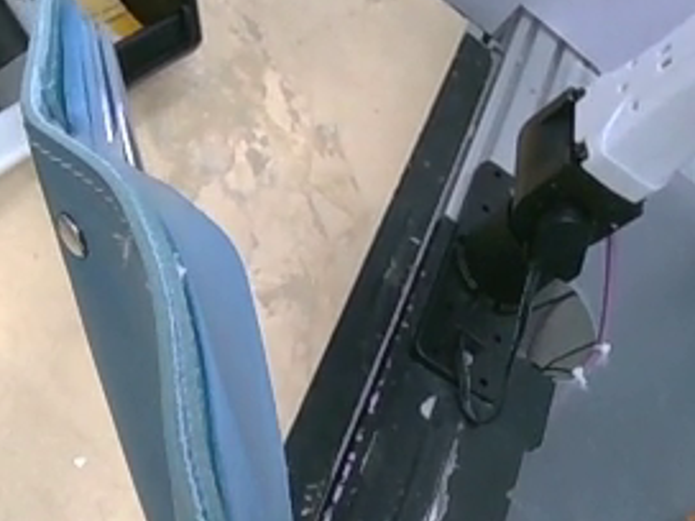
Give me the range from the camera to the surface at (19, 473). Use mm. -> 482 mm
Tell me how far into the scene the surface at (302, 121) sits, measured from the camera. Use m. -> 0.707 m
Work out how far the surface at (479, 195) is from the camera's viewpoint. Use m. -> 0.745 m
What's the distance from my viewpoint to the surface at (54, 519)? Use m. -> 0.479 m
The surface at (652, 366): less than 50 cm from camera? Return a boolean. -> false
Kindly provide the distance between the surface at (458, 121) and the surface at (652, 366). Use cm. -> 24.2 cm
